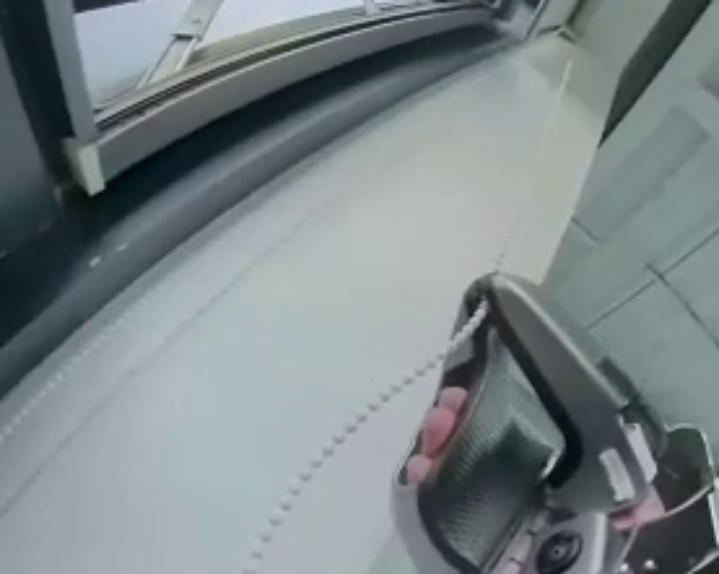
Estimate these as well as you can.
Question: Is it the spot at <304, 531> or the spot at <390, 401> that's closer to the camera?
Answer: spot at <304, 531>

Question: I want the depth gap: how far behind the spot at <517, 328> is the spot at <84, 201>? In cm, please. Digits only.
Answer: 6

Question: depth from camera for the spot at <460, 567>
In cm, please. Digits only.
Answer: 12

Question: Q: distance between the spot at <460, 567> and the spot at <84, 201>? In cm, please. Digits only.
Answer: 29

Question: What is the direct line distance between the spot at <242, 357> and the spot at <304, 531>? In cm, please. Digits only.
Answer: 11

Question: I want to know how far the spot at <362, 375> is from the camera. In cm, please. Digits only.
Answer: 25

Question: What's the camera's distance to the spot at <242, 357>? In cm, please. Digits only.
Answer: 23

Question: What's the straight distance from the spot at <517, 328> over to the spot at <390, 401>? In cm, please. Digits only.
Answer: 11

